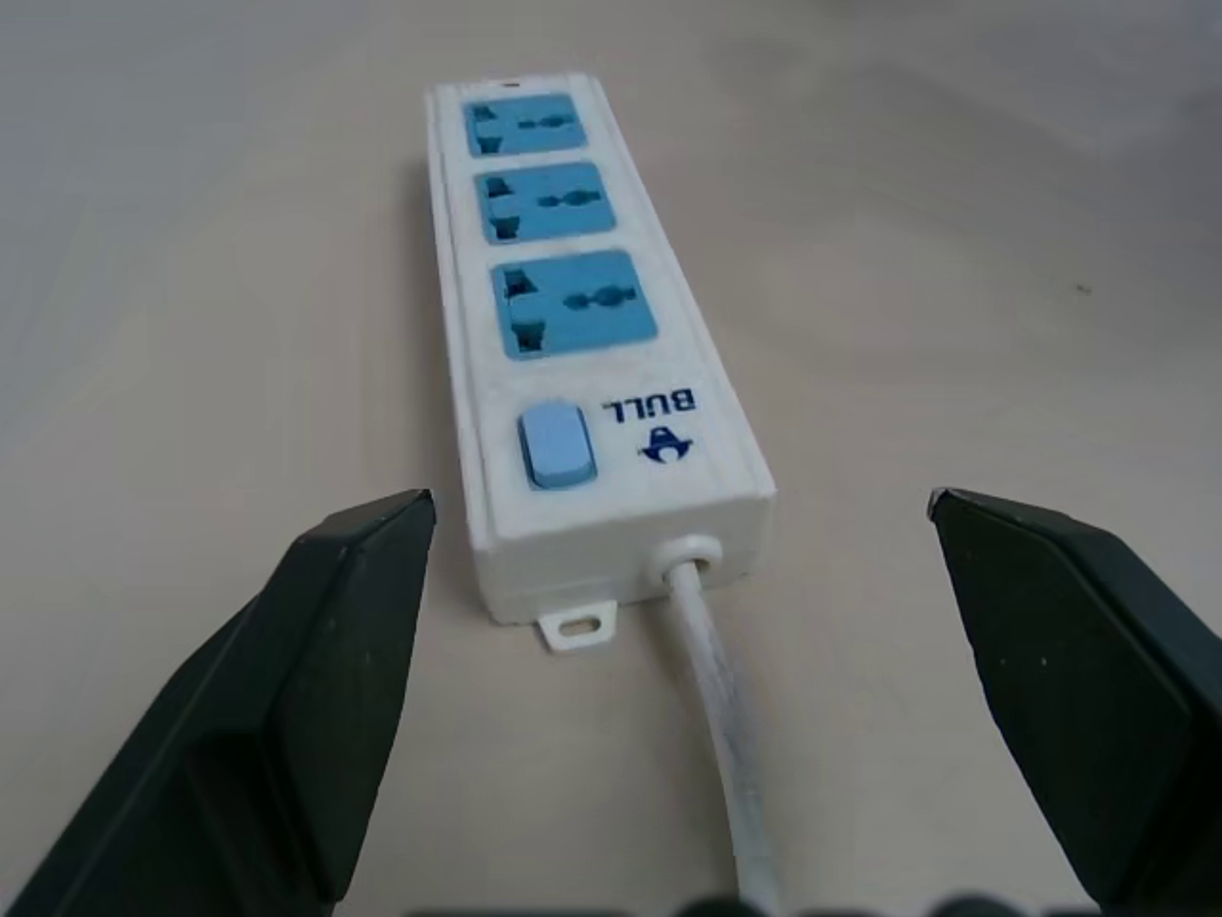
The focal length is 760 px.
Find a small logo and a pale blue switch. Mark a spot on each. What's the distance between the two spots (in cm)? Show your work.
Small logo: at (663, 430), depth ≈ 14.4 cm
Pale blue switch: at (550, 446), depth ≈ 13.9 cm
Difference in the image plane ≈ 2.1 cm
Depth difference = 14.4 - 13.9 = 0.5 cm
Total distance = √(difference in the image plane² + depth difference²) = √(2.1² + 0.5²) = 2.2 cm
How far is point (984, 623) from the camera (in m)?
0.090
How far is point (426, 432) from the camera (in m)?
0.194
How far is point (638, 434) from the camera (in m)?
0.144
